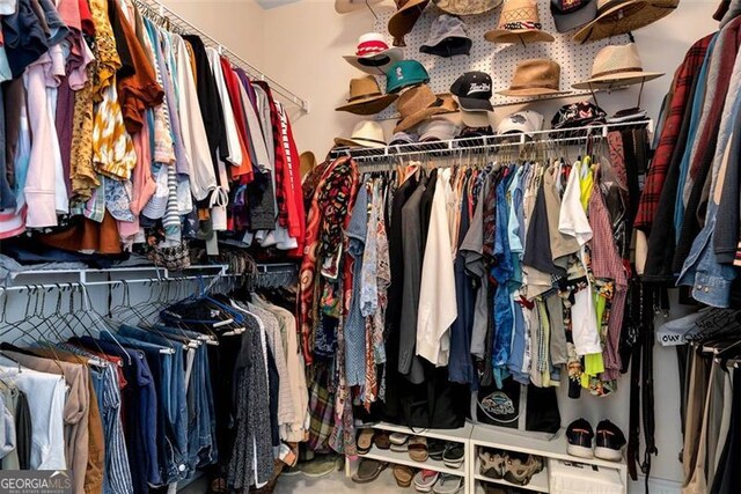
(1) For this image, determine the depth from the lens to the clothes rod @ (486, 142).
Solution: about 207.0 centimetres
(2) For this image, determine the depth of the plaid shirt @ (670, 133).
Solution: about 144.5 centimetres
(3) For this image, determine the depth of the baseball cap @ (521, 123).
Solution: about 195.1 centimetres
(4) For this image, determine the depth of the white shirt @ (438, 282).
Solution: about 186.4 centimetres
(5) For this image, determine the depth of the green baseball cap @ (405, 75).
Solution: about 219.2 centimetres
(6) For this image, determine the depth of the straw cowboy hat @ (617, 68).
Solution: about 183.1 centimetres
